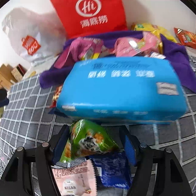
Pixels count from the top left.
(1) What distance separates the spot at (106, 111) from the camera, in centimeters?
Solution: It's 9.4 centimeters away.
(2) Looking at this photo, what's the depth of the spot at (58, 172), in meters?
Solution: Maybe 0.086 meters.
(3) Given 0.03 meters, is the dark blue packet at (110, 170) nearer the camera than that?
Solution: No
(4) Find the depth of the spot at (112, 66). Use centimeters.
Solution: It's about 11.1 centimeters away.
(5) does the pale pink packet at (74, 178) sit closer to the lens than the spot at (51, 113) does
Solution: Yes
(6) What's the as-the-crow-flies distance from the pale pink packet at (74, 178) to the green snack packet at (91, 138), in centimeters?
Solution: Estimated: 6.0 centimeters.
